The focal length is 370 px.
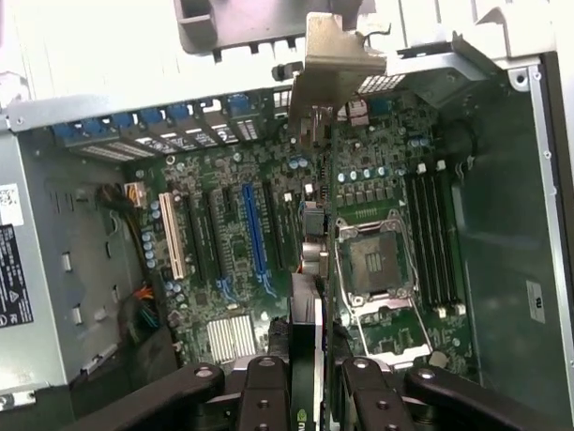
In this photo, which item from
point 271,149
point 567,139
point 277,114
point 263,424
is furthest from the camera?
point 271,149

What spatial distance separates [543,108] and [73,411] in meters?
0.36

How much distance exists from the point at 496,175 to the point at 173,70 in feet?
1.08

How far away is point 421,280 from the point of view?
38.0 cm

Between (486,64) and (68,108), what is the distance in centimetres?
26.4

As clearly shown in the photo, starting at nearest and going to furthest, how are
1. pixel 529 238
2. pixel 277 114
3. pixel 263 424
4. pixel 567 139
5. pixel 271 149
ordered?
1. pixel 263 424
2. pixel 567 139
3. pixel 529 238
4. pixel 277 114
5. pixel 271 149

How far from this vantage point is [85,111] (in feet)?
0.74

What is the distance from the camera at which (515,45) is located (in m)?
0.23

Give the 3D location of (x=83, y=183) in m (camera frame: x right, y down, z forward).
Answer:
(-0.165, -0.026, 0.297)

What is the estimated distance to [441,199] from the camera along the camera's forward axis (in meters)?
0.38

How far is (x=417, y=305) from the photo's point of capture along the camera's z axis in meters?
0.38

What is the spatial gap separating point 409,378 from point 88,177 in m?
0.30

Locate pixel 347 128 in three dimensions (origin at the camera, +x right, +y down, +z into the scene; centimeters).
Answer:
(6.2, -8.9, 37.7)

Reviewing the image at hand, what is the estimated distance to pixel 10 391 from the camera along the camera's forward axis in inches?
9.16

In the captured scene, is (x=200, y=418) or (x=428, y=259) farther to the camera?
(x=428, y=259)

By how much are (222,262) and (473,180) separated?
0.25 meters

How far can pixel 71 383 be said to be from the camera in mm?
240

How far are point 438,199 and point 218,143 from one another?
0.23m

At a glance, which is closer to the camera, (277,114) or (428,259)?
(277,114)

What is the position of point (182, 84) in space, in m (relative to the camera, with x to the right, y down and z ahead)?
(-0.064, -0.080, 0.226)

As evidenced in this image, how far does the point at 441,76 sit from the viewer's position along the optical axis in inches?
10.51

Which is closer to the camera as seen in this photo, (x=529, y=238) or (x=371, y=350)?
(x=529, y=238)

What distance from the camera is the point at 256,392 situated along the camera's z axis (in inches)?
3.49
